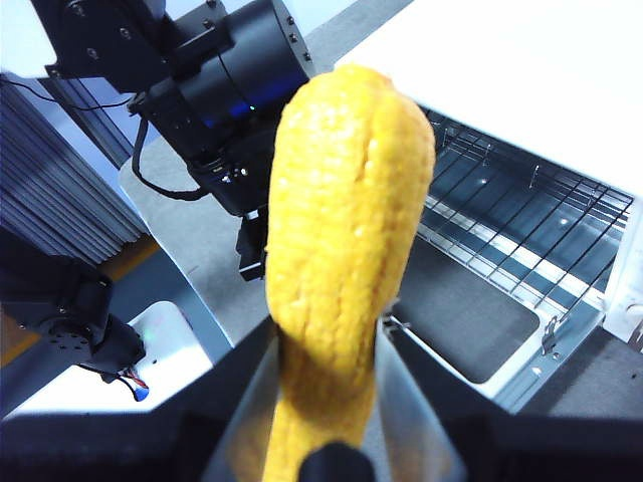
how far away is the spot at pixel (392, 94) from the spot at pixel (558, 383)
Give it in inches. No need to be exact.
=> 16 in
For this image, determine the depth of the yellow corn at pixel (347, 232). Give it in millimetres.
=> 107 mm
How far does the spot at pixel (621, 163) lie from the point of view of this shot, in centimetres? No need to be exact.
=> 28 cm
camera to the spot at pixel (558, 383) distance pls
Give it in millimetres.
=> 410 mm
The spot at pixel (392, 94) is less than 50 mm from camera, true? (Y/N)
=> N
